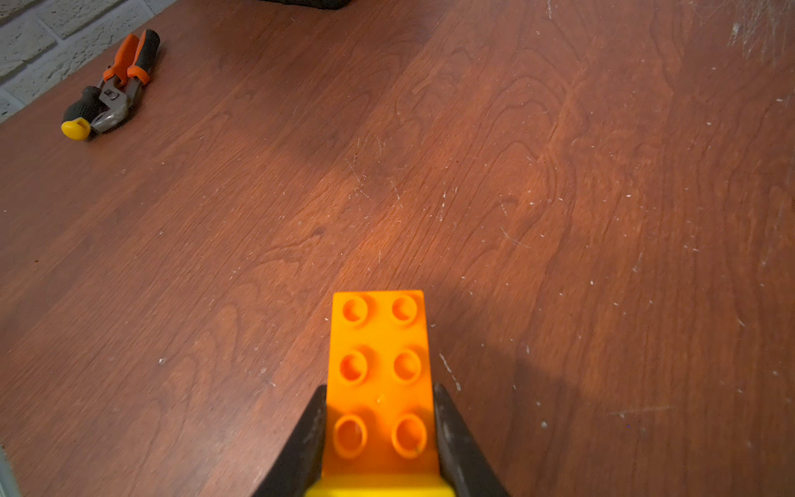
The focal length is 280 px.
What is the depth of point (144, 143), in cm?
28.3
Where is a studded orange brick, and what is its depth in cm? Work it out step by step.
Pixel: (379, 396)
Edge pixels: (328, 384), (431, 383)
Span in the image = √((431 − 328)² + (384 − 383)²) = 103 px
True span ≈ 3.1 cm
Distance from the camera = focal length × true span ÷ span in the image = 280 × 3.1 ÷ 103 = 8.4 cm
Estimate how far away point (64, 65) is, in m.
0.45
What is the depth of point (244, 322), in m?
0.17
